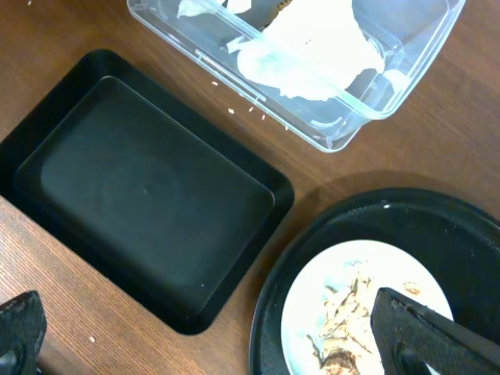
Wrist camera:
- the shallow black tray at (163, 202) separation from fingertips (mm): 284
